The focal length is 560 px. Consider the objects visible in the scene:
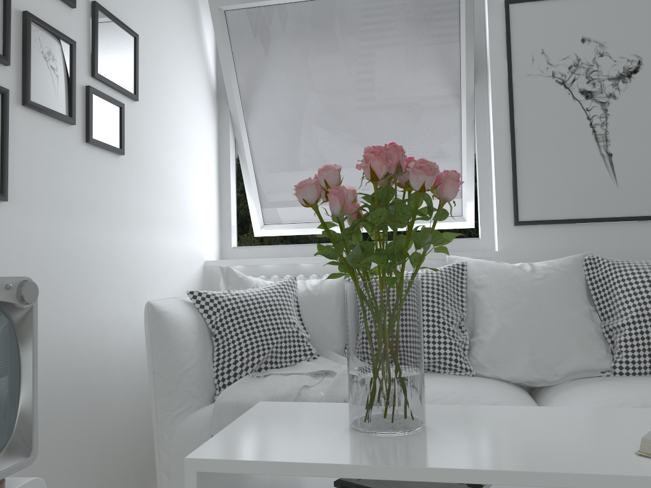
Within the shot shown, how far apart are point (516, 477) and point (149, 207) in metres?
1.81

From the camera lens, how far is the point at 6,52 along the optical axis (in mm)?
1530

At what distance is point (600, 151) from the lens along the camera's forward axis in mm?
2560

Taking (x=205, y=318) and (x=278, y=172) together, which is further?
(x=278, y=172)

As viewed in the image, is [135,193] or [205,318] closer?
[205,318]

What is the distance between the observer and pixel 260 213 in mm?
3364

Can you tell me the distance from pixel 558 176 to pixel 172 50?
6.08ft

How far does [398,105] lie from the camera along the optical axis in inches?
116

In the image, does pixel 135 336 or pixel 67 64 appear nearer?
pixel 67 64

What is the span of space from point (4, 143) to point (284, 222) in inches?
77.5

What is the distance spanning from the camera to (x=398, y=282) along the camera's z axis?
44.6 inches

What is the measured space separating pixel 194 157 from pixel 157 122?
38 centimetres

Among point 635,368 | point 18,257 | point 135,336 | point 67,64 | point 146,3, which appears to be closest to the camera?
point 18,257

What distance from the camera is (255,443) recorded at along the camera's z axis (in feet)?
3.59

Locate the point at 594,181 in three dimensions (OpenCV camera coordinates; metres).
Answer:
(1.22, -0.28, 2.56)

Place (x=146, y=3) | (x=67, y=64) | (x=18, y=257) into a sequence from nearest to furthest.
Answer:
(x=18, y=257), (x=67, y=64), (x=146, y=3)

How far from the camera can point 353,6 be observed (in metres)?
2.76

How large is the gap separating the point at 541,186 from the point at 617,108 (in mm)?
481

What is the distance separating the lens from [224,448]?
3.52ft

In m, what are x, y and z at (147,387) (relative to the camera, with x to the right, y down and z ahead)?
(-0.70, 0.57, 2.24)

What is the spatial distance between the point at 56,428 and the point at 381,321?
1153 mm

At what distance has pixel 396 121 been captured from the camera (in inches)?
118

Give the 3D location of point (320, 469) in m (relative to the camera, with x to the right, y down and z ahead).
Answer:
(-0.01, 0.39, 0.97)
